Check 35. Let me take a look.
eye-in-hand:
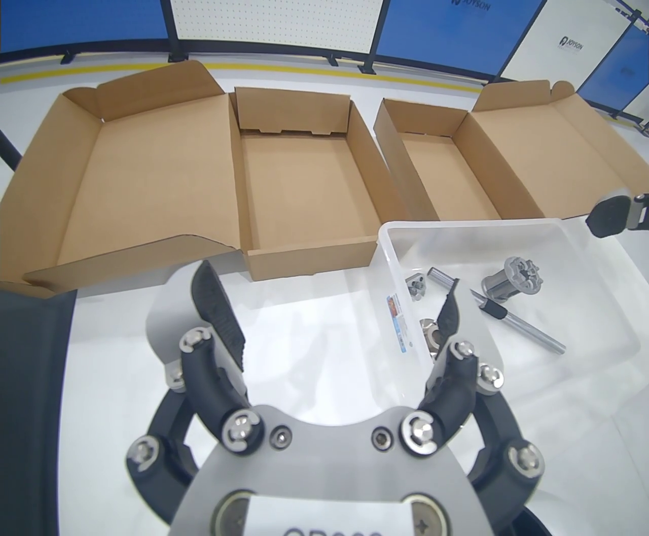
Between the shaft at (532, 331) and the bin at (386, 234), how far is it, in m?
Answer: about 0.276 m
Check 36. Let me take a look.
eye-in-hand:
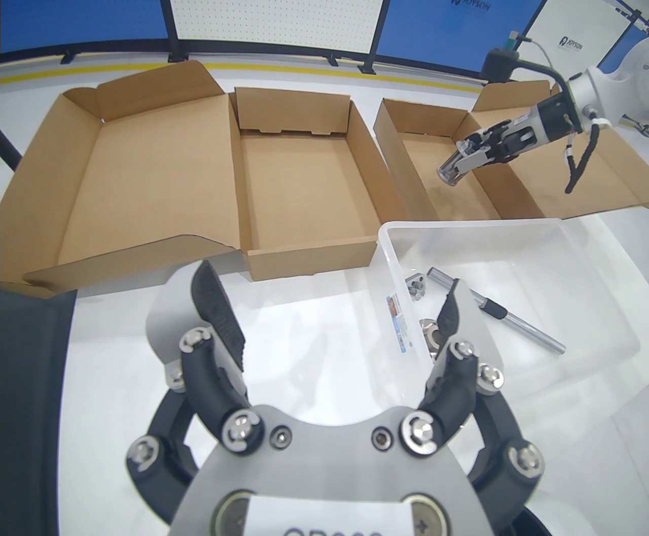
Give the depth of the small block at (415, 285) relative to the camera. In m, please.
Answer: about 0.335 m
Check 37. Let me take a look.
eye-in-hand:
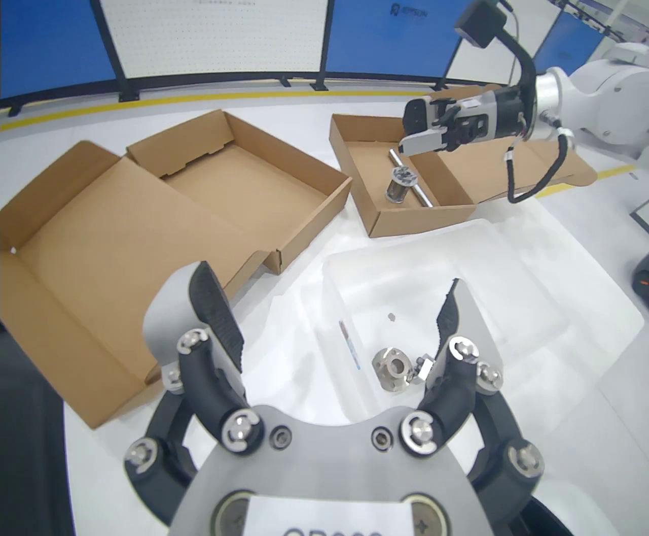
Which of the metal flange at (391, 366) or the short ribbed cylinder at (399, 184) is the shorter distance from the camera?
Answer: the metal flange
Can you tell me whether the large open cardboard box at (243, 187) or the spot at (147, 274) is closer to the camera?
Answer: the spot at (147, 274)
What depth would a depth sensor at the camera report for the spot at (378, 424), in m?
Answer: about 0.063 m
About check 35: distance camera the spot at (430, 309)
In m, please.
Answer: about 0.335 m
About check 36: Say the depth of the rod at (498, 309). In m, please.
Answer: about 0.335 m
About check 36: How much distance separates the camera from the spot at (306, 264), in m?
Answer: about 0.301 m
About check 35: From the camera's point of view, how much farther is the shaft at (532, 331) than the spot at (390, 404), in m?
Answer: about 0.069 m
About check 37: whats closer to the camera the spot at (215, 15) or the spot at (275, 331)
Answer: the spot at (275, 331)
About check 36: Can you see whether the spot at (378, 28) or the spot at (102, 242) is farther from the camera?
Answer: the spot at (378, 28)
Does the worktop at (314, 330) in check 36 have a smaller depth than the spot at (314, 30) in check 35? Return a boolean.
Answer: true
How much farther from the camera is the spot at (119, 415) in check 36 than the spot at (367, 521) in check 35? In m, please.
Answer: 0.179 m
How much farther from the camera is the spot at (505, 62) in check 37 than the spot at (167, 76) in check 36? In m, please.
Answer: 1.985 m
